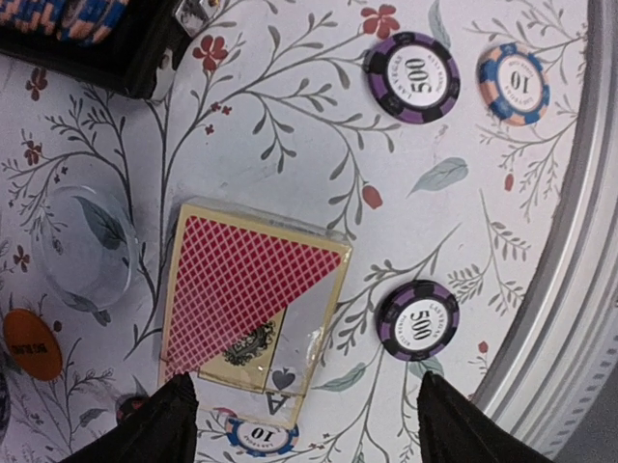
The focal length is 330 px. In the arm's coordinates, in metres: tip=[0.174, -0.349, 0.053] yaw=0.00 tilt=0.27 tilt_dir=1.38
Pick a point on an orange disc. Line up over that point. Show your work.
Orange disc: at (31, 341)
Going straight down, the gripper lands at: (303, 345)
Gap right in the image: about -0.159 m
Gap up in the image: about -0.022 m
Image right, in the arm's axes = (cos(yaw), sin(yaw)) = (cos(0.00), sin(0.00)) = (1.000, 0.000)
Image up, in the arm's axes = (-sin(yaw), cos(yaw)) = (0.000, 1.000)
Move = gap right * image right + gap up * image up = -0.159 * (1.000, 0.000) + (-0.022) * (0.000, 1.000) = (-0.159, -0.022) m
New position = tip + move = (0.174, -0.349) + (-0.159, -0.022) = (0.015, -0.371) m
Length of the move = sqrt((-0.159)^2 + (-0.022)^2) = 0.161 m
Lined up before the move (within 0.02 m)? 0.161 >= 0.02, so no
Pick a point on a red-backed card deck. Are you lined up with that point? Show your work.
Red-backed card deck: at (256, 277)
Going straight down, the gripper lands at: (303, 345)
Gap right in the image: about -0.017 m
Gap up in the image: about 0.029 m
Image right, in the arm's axes = (cos(yaw), sin(yaw)) = (cos(0.00), sin(0.00)) = (1.000, 0.000)
Image up, in the arm's axes = (-sin(yaw), cos(yaw)) = (0.000, 1.000)
Move = gap right * image right + gap up * image up = -0.017 * (1.000, 0.000) + 0.029 * (0.000, 1.000) = (-0.017, 0.029) m
New position = tip + move = (0.174, -0.349) + (-0.017, 0.029) = (0.157, -0.320) m
Length of the move = sqrt((-0.017)^2 + 0.029^2) = 0.034 m
Lined up (within 0.02 m)? 0.034 >= 0.02, so no
